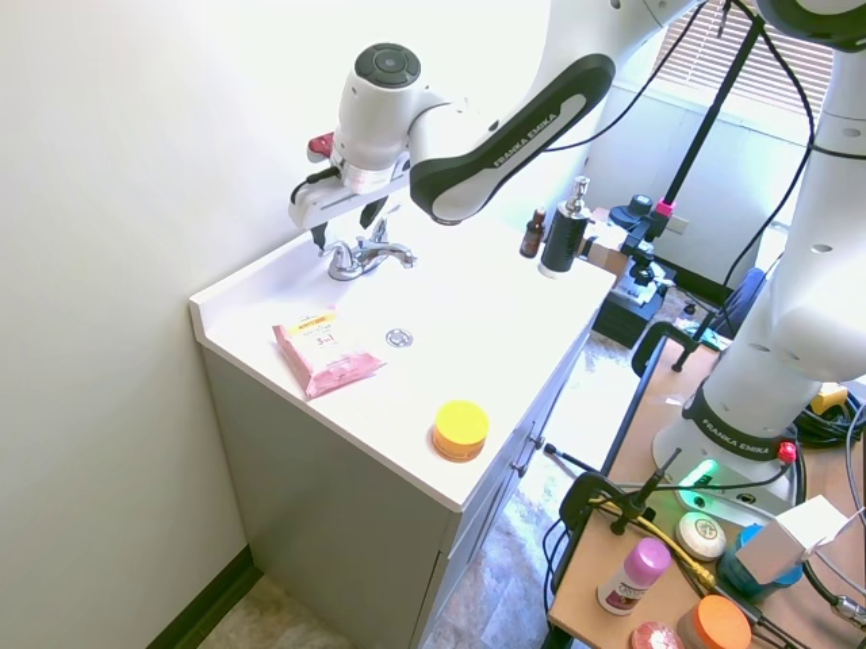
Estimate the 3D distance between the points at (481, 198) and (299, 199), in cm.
24.7
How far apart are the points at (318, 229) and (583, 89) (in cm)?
43.1
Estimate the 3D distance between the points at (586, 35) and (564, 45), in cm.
2.0
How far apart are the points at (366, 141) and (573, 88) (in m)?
0.244
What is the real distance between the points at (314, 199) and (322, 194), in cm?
1.3
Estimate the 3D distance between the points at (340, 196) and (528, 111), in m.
0.305
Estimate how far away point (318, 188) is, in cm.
70.1
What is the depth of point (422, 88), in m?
0.595
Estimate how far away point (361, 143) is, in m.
0.638
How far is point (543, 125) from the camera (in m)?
0.544
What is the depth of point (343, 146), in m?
0.665
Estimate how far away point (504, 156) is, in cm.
57.1
